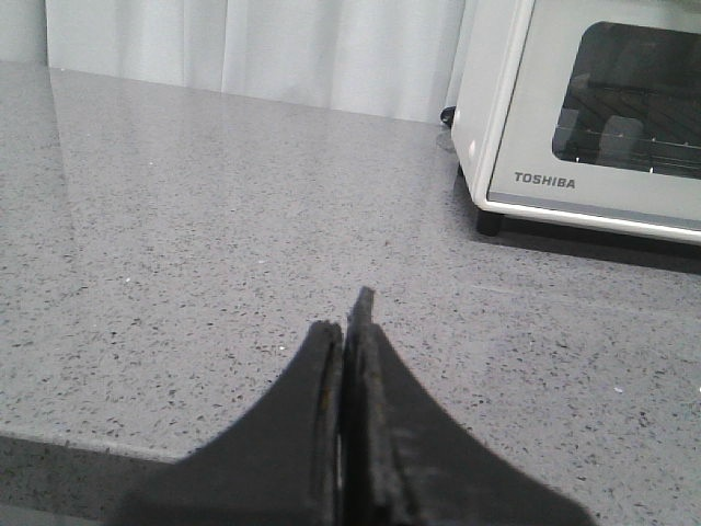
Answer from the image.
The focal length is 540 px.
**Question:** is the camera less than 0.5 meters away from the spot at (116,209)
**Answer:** yes

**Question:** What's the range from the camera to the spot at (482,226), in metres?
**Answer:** 0.398

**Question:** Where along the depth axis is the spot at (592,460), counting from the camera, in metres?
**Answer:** 0.208

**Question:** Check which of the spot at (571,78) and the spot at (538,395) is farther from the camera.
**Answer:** spot at (571,78)

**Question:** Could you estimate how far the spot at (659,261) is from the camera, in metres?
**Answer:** 0.393

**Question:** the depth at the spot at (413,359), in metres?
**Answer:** 0.253

